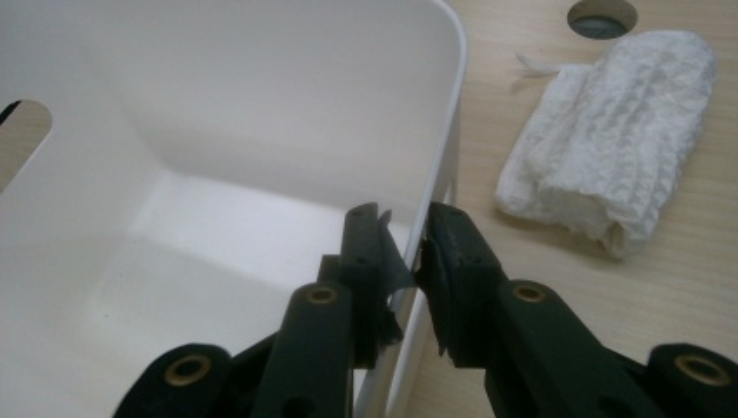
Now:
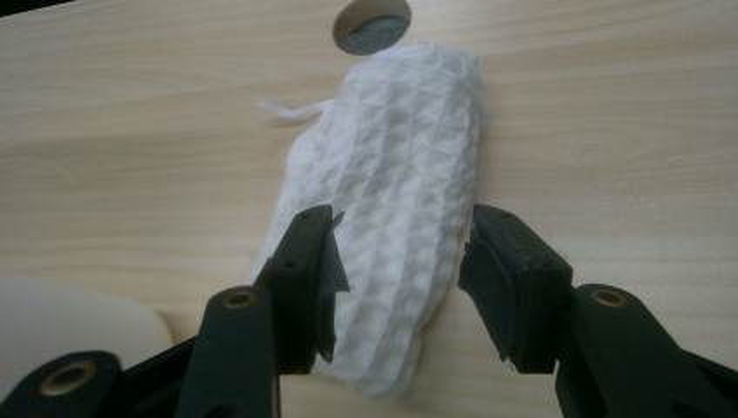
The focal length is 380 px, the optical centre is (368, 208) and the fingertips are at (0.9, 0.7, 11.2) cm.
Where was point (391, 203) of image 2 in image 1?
[639, 134]
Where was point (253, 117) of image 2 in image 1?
[496, 65]
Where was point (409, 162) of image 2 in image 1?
[653, 111]
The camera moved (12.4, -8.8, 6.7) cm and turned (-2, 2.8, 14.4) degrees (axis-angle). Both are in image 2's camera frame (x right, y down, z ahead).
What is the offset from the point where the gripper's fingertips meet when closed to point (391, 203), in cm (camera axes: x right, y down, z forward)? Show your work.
Match in image 1: (639, 134)
Lens distortion: small
Without the rotation = (639, 134) rotated by (2, -2.8, -14.4) degrees = (587, 61)
Disparity in x = 587 - 391 = 196 px
Pixels from centre = 587 - 368 = 219 px
Depth = (focal length × move right - pixels from centre × move ahead) / disparity = (380 × 12.4 - 219 × 6.7) / 196 = (4712 - 1467.3) / 196 = 3244.7 / 196 = 16.6 cm
Right of the camera = (x - centre x) × depth / focal length = (391 - 368) × 16.6 / 380 = 1.0 cm
Down from the camera = (y - centre y) × depth / focal length = (203 - 208) × 16.6 / 380 = -0.2 cm
Offset = (right, down, depth) - fingertips = (1.0, -0.2, 16.6) - (0.9, 0.7, 11.2) = (0.1, -0.9, 5.4) cm
Between the fingers? no
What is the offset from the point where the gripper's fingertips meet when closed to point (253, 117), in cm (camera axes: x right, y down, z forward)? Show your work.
Match in image 1: (496, 65)
Lens distortion: small
Without the rotation = (496, 65) rotated by (2, -2.8, -14.4) degrees = (437, 26)
Disparity in x = 437 - 253 = 184 px
Pixels from centre = 437 - 368 = 69 px
Depth = (focal length × move right - pixels from centre × move ahead) / disparity = (380 × 12.4 - 69 × 6.7) / 184 = (4712 - 462.3) / 184 = 4249.7 / 184 = 23.1 cm
Right of the camera = (x - centre x) × depth / focal length = (253 - 368) × 23.1 / 380 = -7.0 cm
Down from the camera = (y - centre y) × depth / focal length = (117 - 208) × 23.1 / 380 = -5.5 cm
Offset = (right, down, depth) - fingertips = (-7.0, -5.5, 23.1) - (0.9, 0.7, 11.2) = (-7.9, -6.2, 11.9) cm
Between the fingers? no
